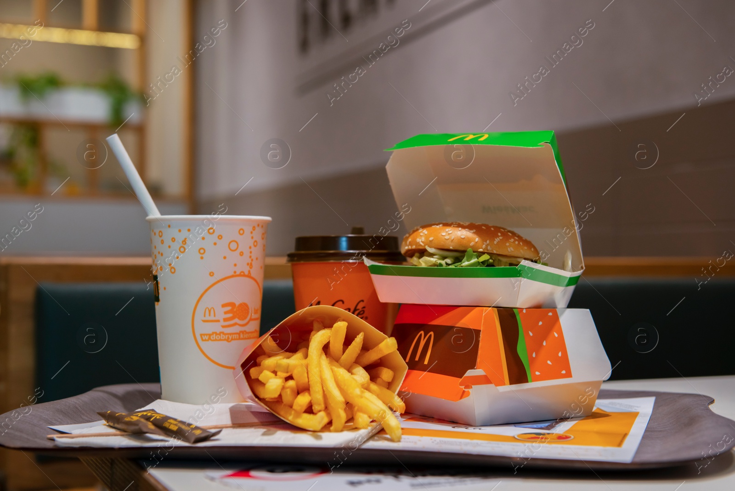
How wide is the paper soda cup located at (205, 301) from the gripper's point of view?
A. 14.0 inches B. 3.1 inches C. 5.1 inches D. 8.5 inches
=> B
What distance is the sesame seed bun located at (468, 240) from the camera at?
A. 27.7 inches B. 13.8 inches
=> A
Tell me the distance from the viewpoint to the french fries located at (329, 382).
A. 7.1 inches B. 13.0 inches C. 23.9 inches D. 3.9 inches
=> C
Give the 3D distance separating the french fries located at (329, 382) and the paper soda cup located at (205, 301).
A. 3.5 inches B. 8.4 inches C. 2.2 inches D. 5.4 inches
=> D
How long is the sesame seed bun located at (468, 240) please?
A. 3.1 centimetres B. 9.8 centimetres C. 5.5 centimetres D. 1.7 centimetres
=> B
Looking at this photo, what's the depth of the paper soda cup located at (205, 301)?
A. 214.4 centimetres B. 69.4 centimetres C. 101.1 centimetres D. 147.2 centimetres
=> B
